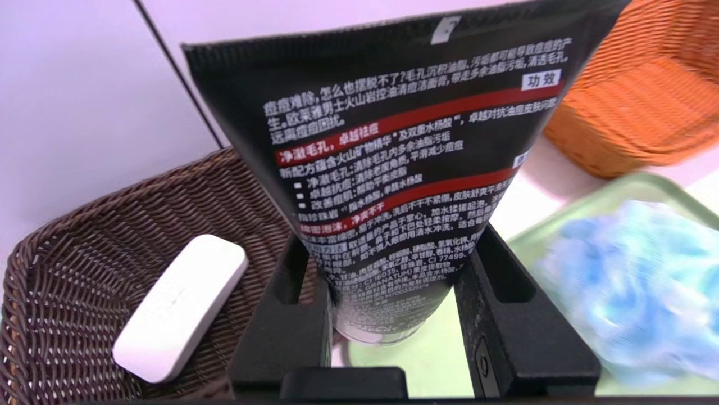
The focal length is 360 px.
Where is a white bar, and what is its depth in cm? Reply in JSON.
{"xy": [180, 306], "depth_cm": 30.4}
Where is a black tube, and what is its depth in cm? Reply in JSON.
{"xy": [393, 169], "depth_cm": 7.6}
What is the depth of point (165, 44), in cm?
24.6
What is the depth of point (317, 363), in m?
0.090
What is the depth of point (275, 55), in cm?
5.3
